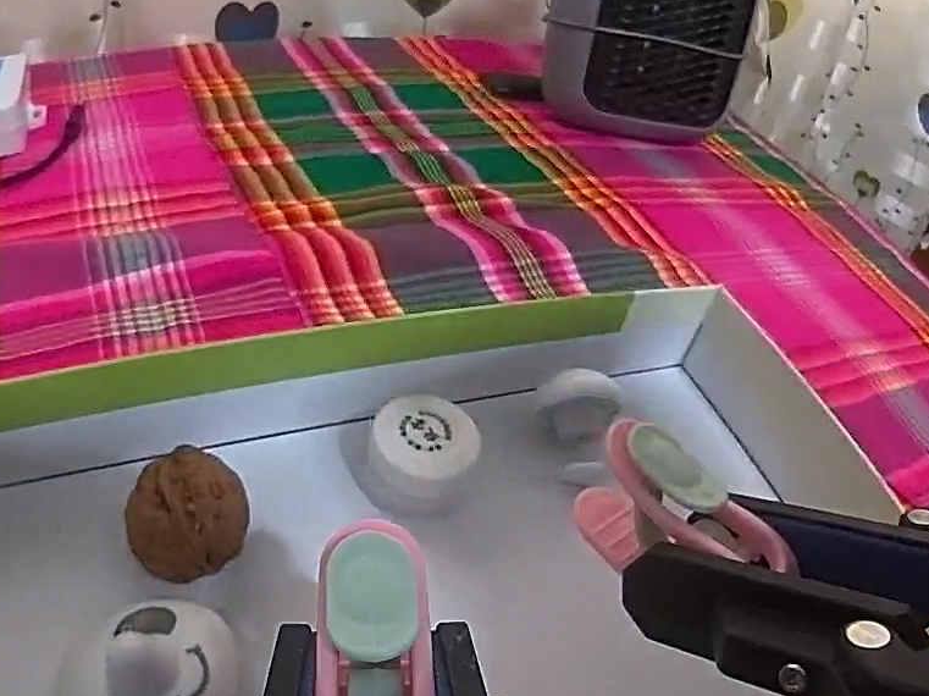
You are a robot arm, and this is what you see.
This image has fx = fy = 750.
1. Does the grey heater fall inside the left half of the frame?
No.
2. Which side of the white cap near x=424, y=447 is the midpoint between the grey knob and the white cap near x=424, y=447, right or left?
Right.
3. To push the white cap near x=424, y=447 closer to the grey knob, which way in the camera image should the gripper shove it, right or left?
Right.
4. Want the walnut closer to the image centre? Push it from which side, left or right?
Left.
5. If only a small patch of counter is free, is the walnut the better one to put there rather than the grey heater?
Yes.
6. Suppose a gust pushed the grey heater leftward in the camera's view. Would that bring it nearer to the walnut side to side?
Yes.
